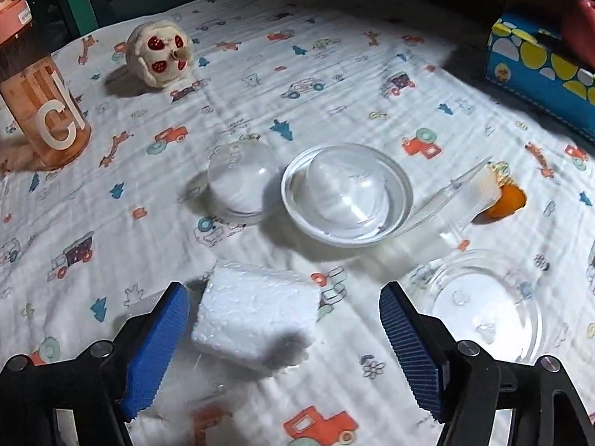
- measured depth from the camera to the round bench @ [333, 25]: 43.6 cm
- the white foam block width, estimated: 5.9 cm
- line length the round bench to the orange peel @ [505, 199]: 37.8 cm
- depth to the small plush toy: 31.4 cm
